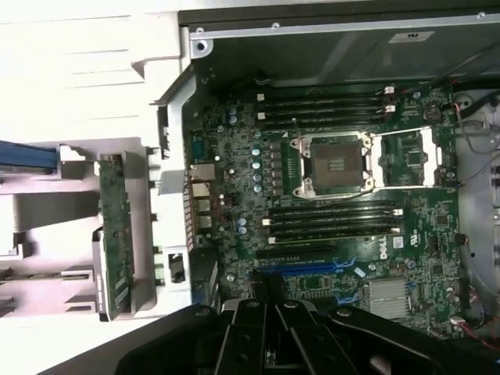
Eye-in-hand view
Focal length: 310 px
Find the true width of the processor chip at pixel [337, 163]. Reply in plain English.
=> It measures about 2.3 in.
